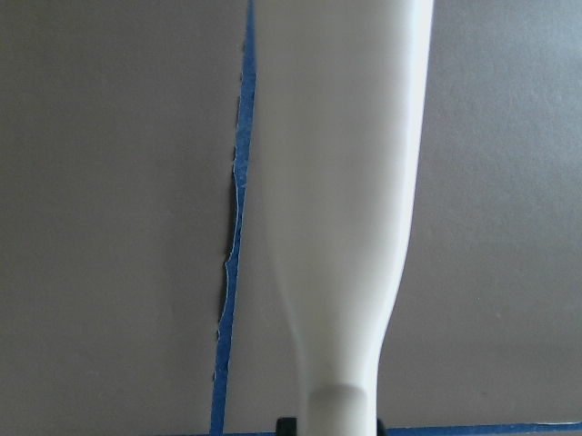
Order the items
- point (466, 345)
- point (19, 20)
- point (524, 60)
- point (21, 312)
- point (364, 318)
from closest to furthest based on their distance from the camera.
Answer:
point (364, 318)
point (19, 20)
point (21, 312)
point (524, 60)
point (466, 345)

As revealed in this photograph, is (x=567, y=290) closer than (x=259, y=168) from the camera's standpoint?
No

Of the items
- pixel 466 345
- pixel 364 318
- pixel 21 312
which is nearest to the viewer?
pixel 364 318

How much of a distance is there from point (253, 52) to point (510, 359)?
1.068ft

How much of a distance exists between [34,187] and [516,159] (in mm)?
342

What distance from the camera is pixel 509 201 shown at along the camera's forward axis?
33.0 cm

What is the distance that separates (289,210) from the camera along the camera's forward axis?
0.482 feet

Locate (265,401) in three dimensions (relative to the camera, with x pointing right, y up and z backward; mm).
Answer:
(-21, -144, -327)

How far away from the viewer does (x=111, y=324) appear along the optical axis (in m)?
0.294

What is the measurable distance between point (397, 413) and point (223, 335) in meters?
0.164

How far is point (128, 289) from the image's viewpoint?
29.1 centimetres

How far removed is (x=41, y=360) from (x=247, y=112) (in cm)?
22.3

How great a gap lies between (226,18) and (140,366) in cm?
24.7

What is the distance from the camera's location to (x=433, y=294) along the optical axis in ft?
1.097

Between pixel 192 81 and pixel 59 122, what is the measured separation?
86 millimetres

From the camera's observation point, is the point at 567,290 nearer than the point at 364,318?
No

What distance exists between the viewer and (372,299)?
136mm

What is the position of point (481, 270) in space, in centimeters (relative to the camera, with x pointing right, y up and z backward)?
(15.2, -4.3, -33.8)

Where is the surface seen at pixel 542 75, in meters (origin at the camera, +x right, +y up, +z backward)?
(0.187, 0.105, -0.313)

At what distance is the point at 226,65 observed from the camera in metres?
0.273

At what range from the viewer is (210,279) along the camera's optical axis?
30.0 centimetres

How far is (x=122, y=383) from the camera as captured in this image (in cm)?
30.4
